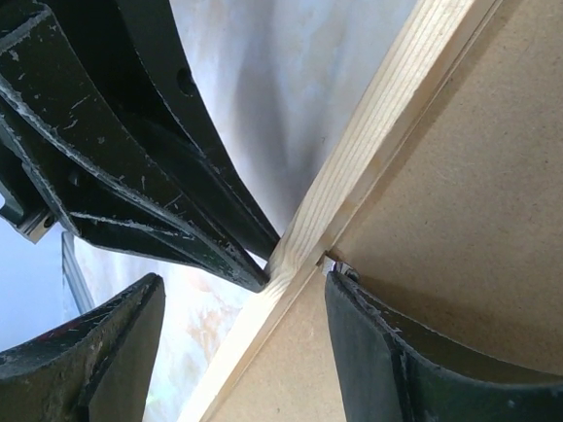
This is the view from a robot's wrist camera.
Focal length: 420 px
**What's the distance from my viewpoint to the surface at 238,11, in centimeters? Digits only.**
19.6

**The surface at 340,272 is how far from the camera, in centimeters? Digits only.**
14.3

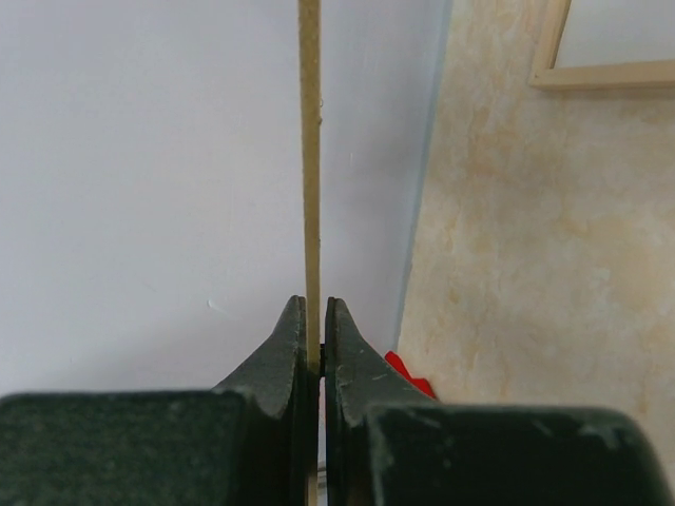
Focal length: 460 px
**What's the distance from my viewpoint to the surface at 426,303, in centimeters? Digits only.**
58.0

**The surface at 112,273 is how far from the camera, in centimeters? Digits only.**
49.2

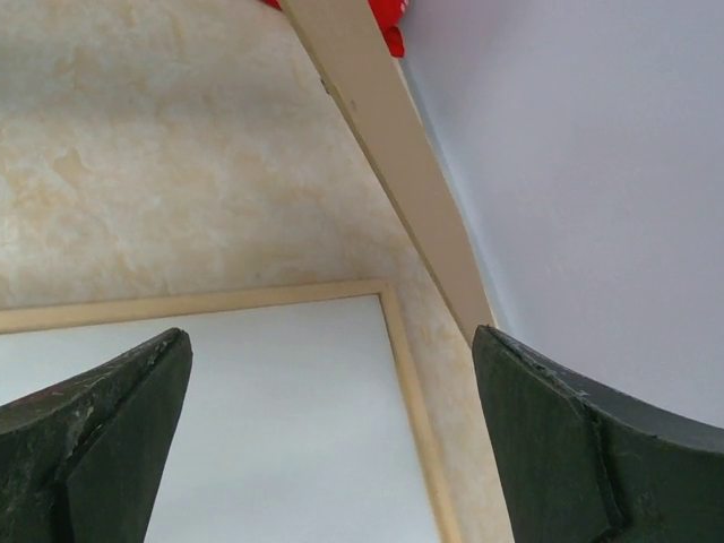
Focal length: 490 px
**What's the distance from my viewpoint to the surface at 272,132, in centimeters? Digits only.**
57.4

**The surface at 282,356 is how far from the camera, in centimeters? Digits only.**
48.2

